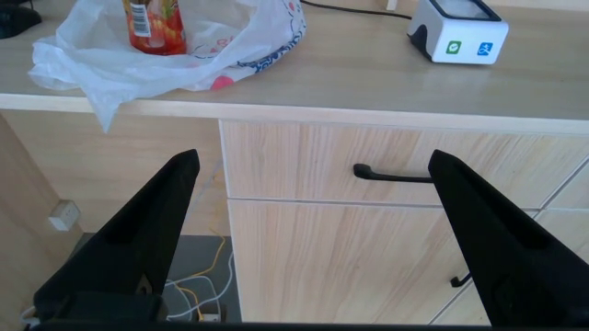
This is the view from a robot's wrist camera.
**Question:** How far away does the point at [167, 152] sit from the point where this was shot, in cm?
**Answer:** 98.9 centimeters.

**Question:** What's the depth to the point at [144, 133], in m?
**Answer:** 0.941 meters.

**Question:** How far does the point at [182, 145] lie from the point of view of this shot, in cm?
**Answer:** 97.0 centimeters.

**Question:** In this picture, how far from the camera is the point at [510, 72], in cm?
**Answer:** 44.0 centimeters.

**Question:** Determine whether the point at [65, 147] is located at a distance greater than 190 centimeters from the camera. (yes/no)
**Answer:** No.

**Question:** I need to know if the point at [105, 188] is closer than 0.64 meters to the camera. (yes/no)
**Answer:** No.

